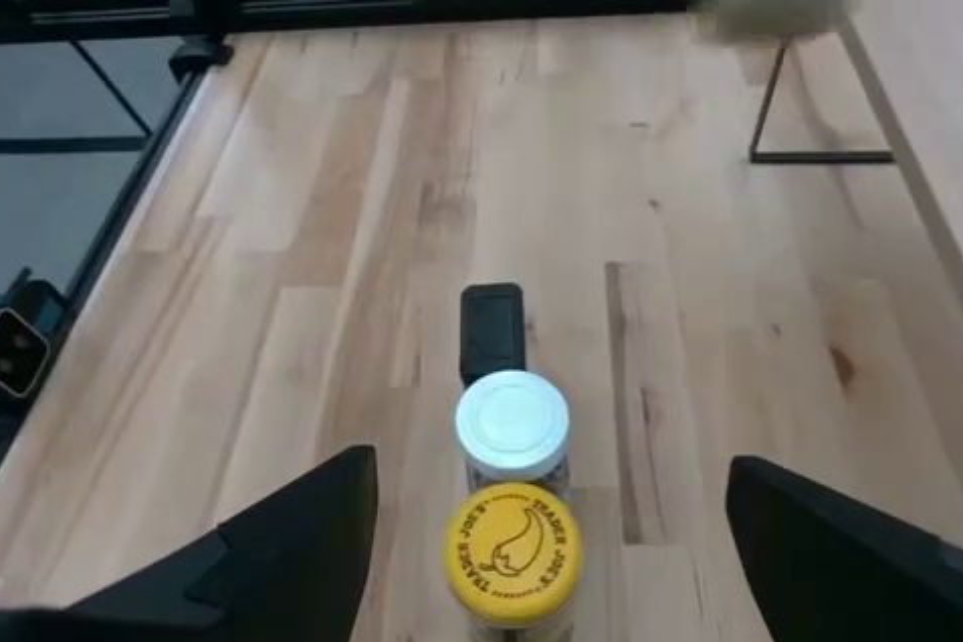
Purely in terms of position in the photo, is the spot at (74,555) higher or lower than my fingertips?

lower

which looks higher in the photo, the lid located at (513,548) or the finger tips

the finger tips

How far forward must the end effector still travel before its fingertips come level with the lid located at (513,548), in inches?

3.6 inches

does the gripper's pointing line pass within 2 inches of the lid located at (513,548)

no

